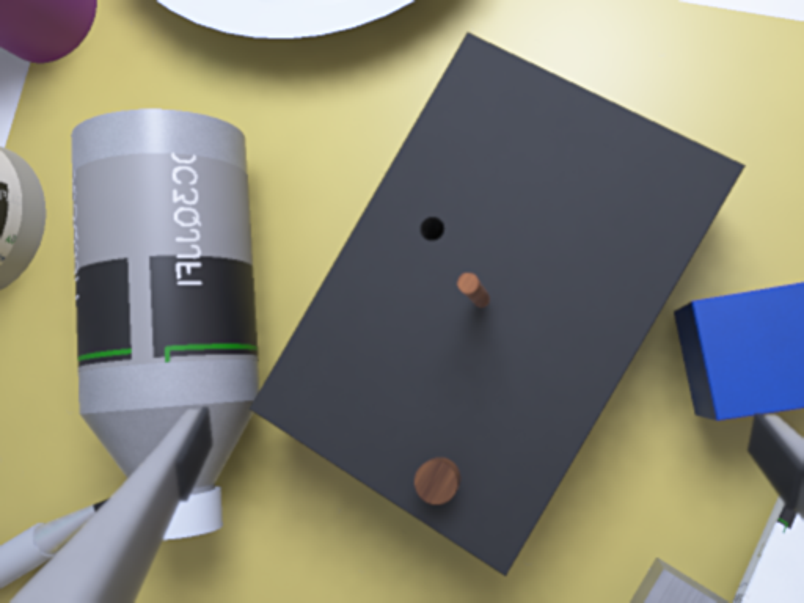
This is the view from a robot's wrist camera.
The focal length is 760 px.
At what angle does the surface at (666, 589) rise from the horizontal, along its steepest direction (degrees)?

0

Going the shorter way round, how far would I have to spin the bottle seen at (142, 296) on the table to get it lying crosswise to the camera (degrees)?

85

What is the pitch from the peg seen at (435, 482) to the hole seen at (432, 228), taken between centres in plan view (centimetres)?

7.9

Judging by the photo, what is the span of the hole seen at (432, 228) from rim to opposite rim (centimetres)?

0.8

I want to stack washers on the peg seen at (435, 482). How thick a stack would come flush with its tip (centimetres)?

1.0

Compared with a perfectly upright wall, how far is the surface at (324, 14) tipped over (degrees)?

47

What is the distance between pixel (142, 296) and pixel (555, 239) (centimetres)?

13.2

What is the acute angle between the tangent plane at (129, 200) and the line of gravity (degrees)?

82

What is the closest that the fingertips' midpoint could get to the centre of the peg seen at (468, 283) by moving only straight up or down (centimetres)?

3.4

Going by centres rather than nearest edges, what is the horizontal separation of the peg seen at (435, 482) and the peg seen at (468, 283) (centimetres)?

5.7

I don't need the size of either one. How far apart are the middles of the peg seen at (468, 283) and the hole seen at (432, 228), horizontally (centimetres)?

2.8

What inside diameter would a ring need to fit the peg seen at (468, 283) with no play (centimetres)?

0.5

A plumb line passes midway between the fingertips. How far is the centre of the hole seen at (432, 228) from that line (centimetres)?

6.1

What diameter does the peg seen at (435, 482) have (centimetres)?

1.3

